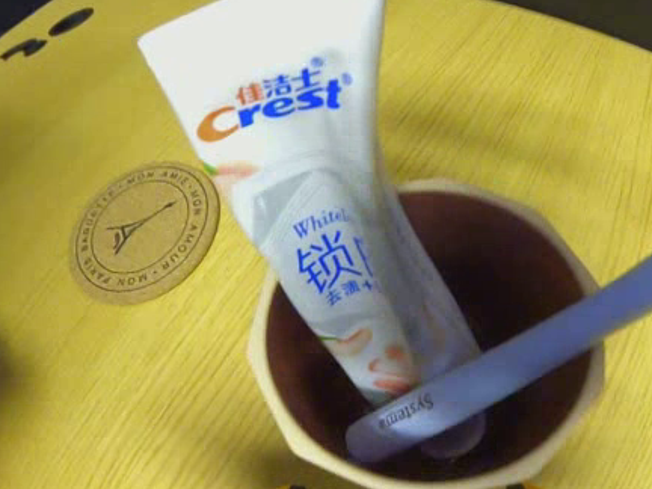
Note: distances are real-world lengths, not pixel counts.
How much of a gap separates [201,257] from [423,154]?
11.9 centimetres

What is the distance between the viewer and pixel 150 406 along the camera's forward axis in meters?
0.186

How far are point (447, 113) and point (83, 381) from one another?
0.235 metres

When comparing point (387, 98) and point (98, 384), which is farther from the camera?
point (387, 98)

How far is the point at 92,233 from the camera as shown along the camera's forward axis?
0.240 m

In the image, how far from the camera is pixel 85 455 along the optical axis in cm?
17.9

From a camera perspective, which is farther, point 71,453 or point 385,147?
point 385,147

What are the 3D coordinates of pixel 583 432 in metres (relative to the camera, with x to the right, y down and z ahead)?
(0.095, 0.079, 0.150)

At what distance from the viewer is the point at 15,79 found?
1.190 feet

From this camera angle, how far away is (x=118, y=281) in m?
0.221

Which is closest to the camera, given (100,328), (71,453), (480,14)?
(71,453)

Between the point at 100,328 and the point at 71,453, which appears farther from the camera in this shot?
the point at 100,328

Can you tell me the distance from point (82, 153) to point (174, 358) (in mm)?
172

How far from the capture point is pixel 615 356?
0.162m

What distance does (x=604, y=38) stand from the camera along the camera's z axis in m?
0.266

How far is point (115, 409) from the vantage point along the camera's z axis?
0.617ft

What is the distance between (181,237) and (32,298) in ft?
0.319

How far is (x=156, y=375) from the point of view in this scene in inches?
7.62

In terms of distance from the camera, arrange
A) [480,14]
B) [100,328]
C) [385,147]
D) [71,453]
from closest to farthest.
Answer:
1. [71,453]
2. [100,328]
3. [385,147]
4. [480,14]

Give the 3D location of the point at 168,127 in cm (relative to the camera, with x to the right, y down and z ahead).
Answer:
(-9.6, -8.0, 27.3)

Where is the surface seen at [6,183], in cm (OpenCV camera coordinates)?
(-22.4, -5.2, 28.2)

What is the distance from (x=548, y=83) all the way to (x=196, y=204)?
20.9 cm

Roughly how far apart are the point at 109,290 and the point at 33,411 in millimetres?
80
